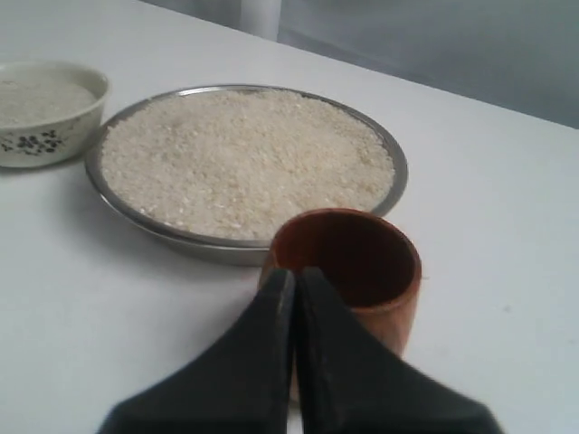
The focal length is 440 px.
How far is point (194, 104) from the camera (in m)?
0.387
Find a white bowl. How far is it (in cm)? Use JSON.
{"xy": [51, 140], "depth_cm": 32.5}
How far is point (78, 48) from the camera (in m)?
0.567
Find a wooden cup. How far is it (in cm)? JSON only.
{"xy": [366, 258], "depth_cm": 23.0}
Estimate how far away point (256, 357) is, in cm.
7.5
